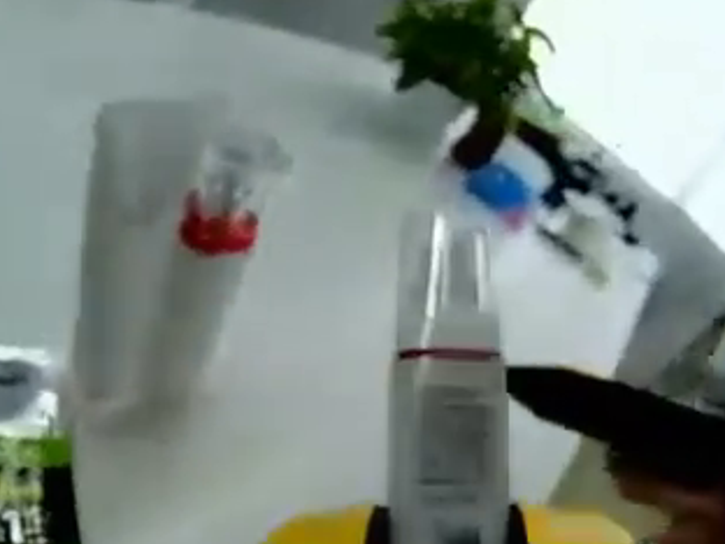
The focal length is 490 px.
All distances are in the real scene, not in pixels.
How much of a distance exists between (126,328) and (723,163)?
7.364ft

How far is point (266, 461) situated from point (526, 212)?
0.742 m

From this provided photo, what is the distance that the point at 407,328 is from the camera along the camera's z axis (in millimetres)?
123

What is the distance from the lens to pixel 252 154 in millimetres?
221

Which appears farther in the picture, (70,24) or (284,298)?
(70,24)

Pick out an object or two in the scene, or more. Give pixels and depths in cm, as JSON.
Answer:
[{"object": "slim bottle", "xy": [442, 421], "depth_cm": 10.7}, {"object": "matte tube", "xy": [119, 247], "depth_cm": 18.3}]

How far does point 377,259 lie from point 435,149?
54.6 centimetres

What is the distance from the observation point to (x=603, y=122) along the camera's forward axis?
1.943 metres

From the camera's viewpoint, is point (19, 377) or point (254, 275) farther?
point (254, 275)

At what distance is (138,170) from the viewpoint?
0.554 ft

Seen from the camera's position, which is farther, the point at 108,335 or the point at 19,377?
the point at 19,377

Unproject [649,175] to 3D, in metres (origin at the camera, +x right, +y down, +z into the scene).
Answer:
(1.247, -0.443, 1.881)

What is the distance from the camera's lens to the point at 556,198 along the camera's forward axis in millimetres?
1072

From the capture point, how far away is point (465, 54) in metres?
0.858

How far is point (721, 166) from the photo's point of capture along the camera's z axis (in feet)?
5.489

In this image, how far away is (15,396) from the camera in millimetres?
226

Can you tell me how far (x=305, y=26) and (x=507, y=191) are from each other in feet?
7.485

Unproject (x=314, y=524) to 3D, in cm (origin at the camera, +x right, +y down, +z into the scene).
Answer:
(-1.2, 5.6, 10.0)
